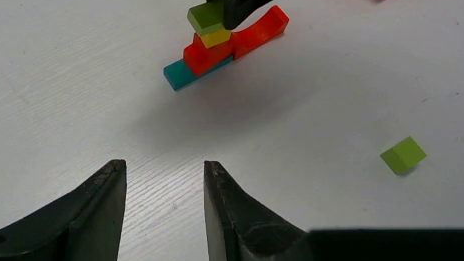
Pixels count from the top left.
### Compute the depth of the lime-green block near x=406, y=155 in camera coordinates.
About 38.4 cm

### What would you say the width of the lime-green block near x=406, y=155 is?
About 3.5 cm

